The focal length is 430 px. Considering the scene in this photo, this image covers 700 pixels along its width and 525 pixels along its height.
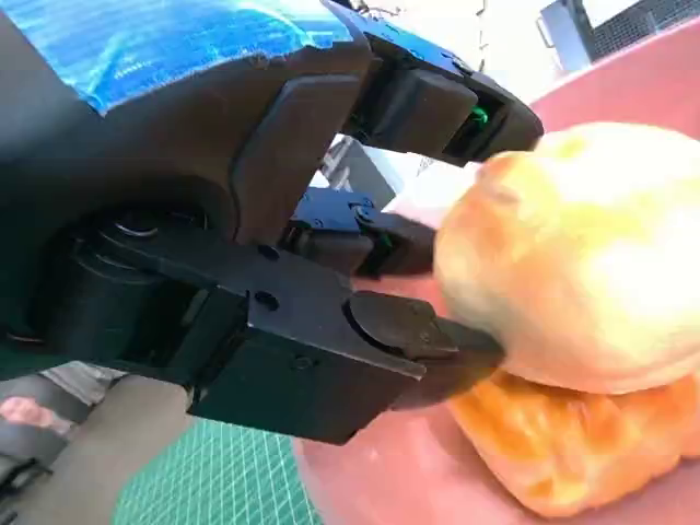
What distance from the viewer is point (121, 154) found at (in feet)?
0.18

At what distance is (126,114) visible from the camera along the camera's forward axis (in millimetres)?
52

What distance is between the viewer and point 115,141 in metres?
0.05

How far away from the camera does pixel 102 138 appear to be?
2.03 inches
